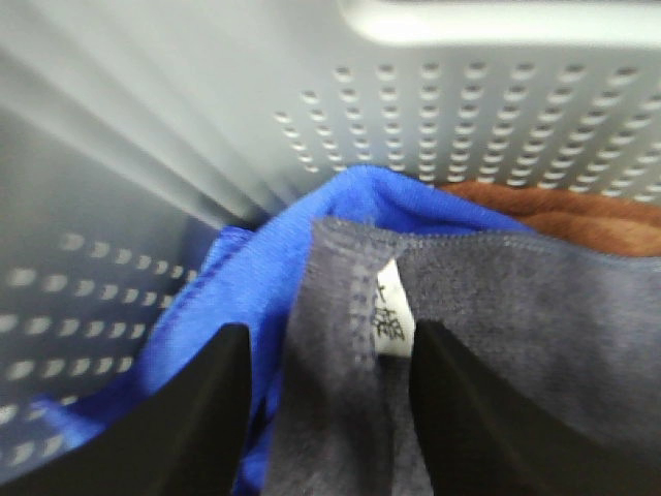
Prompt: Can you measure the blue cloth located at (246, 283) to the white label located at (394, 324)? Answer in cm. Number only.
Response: 5.0

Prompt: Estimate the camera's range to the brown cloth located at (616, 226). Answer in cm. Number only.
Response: 16.9

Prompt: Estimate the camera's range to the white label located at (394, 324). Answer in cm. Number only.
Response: 14.2

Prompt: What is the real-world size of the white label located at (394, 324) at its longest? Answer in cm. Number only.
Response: 2.3

